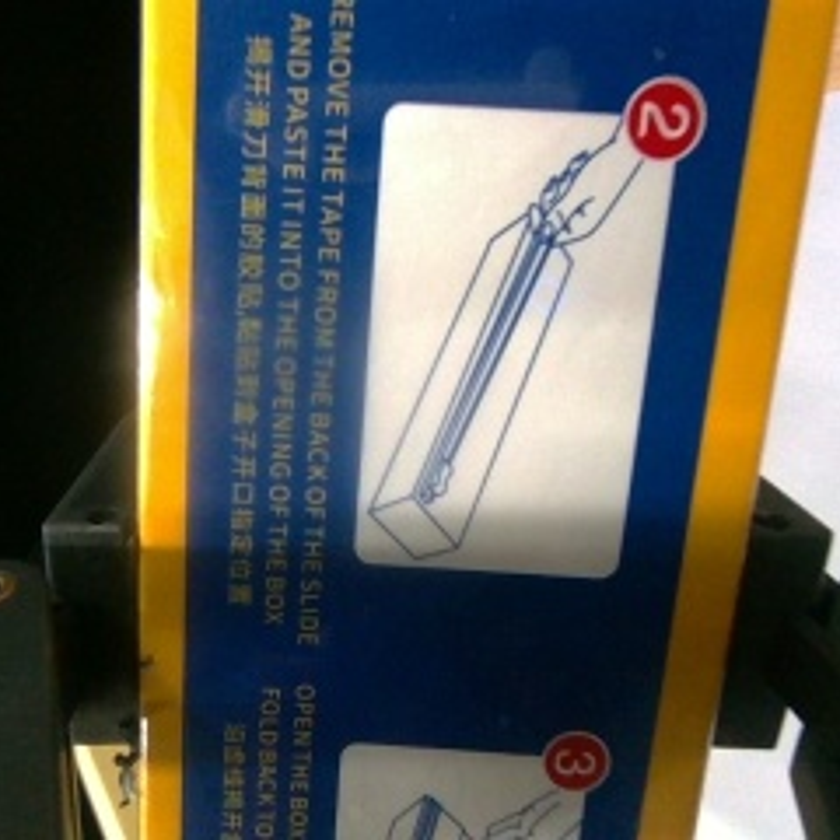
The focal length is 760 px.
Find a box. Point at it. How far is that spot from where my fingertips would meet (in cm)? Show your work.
Where the fingertips would meet: pixel (380, 463), depth ~ 11.2 cm
Box: pixel (474, 187), depth ~ 6.4 cm
Ahead = object depth - fingertip depth = 6.4 - 11.2 = -4.8 cm
Right of the fingertips ~ 0.4 cm
Down from the fingertips ~ -2.6 cm
Total distance = sqrt(ahead**2 + right**2 + down**2) = sqrt((-4.8)**2 + 0.4**2 + (-2.6)**2) = 5.5 cm
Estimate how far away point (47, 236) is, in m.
0.969
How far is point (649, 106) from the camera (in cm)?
6.1
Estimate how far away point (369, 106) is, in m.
0.063
